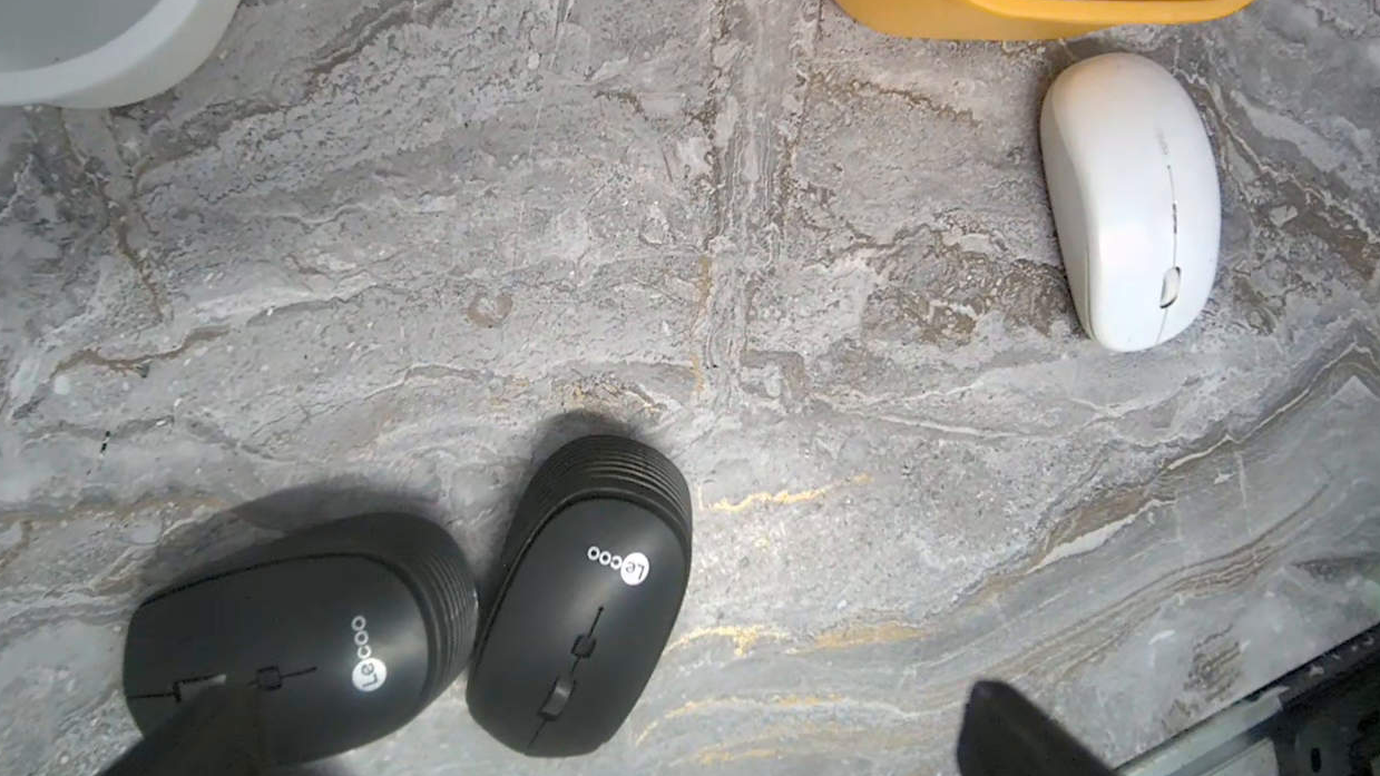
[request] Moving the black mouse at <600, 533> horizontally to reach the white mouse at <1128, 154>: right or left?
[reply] right
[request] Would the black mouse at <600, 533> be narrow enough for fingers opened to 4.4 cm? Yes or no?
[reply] no
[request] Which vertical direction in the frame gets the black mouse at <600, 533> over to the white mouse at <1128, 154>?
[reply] up
